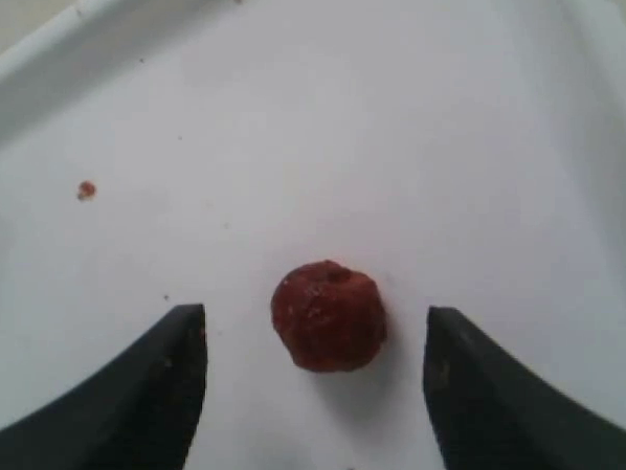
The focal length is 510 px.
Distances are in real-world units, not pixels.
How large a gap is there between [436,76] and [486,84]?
0.039 ft

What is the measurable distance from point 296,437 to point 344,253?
0.188 ft

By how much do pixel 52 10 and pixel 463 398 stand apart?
0.155 meters

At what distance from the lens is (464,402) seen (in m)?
0.095

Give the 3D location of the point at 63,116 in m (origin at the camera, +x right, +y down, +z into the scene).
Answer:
(-0.077, -0.037, 0.158)

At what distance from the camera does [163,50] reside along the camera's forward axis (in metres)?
0.145

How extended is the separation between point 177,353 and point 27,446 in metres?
0.034

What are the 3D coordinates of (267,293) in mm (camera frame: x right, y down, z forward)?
(-13, 17, 149)

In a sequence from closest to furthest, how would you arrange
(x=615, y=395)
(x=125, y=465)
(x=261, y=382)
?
(x=125, y=465) → (x=615, y=395) → (x=261, y=382)

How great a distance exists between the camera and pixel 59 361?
176 mm

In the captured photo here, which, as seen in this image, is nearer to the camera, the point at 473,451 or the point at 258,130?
the point at 473,451

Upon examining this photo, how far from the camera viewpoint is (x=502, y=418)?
79 millimetres

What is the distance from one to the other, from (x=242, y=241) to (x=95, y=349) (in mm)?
65

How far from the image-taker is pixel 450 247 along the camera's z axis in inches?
5.19

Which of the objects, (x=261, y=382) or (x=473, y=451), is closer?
(x=473, y=451)

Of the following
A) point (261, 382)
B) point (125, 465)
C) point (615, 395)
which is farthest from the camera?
point (261, 382)

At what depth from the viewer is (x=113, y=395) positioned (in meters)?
0.080

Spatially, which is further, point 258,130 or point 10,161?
point 10,161

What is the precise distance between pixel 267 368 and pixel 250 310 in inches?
0.71

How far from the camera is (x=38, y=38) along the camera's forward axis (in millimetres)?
146

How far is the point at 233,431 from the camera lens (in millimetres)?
161

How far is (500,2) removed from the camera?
11.8 cm

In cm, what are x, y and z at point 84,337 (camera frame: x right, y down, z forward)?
(-7.5, 3.3, 17.2)
